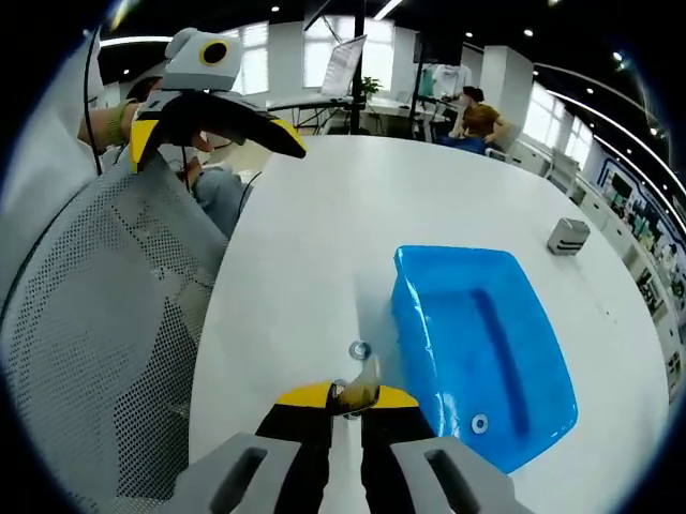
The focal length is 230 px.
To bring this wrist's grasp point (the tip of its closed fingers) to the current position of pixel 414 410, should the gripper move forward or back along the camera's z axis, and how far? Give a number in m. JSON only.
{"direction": "back", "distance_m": 0.053}

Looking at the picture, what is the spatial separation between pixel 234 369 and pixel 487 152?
6.607ft

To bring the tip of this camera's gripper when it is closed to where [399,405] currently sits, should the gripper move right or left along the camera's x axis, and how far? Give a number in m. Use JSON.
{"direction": "right", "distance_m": 0.018}

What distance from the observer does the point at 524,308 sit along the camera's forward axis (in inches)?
5.71

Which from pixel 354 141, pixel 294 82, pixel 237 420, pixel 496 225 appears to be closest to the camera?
pixel 237 420

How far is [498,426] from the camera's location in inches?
4.48

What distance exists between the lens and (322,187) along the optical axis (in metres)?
0.33

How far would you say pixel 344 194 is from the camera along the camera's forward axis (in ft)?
1.05

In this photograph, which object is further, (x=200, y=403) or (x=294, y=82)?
(x=294, y=82)

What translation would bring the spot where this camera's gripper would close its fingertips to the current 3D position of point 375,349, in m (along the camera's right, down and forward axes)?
(0.019, -0.004, 0.040)

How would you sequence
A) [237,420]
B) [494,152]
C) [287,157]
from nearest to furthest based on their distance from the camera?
[237,420], [287,157], [494,152]

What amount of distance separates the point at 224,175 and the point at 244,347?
737 mm

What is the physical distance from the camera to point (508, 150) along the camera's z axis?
1359 mm

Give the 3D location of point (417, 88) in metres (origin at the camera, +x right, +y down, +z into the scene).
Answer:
(0.538, -1.395, 1.207)

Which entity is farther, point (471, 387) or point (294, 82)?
point (294, 82)

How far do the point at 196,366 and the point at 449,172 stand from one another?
543mm

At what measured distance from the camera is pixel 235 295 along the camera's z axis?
19.1 centimetres

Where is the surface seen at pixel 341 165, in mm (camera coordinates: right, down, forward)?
(-8, -210, 402)

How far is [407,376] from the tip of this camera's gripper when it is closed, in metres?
0.05

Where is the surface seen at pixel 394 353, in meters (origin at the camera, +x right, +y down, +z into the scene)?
(0.038, 0.061, 0.163)

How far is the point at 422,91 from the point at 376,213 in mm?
1669

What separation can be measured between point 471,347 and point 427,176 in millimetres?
353

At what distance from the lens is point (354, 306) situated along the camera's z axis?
0.19m

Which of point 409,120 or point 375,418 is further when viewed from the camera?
point 409,120

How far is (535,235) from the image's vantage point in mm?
300

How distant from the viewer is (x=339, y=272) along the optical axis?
216 millimetres

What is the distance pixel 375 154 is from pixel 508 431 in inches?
21.04
